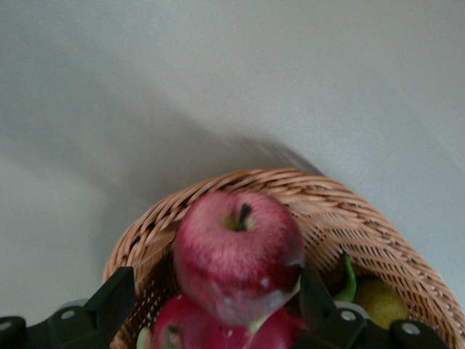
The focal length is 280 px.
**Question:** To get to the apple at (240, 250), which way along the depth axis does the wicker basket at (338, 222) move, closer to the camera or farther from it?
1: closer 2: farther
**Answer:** 1

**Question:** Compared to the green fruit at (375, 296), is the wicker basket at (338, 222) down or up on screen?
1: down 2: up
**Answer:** 2

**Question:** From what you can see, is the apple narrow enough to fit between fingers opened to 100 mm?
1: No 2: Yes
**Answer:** 2

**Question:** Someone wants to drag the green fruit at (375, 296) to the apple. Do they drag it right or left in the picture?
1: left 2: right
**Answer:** 1

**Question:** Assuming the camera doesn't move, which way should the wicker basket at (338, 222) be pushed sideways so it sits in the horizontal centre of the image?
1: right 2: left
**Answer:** 2

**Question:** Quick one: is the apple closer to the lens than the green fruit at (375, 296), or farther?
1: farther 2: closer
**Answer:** 2

